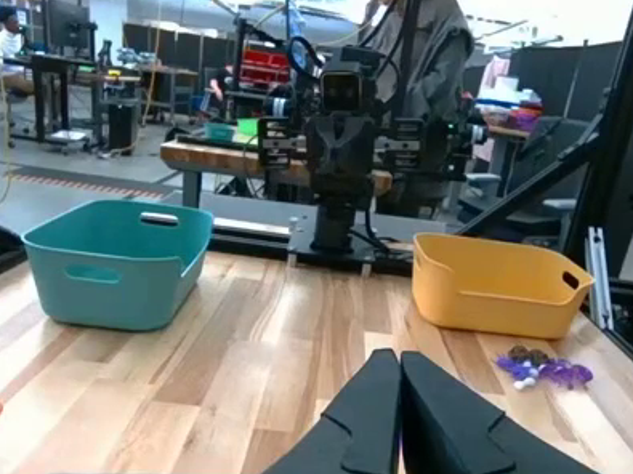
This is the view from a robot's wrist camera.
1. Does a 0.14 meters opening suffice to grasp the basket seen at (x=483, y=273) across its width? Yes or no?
No.
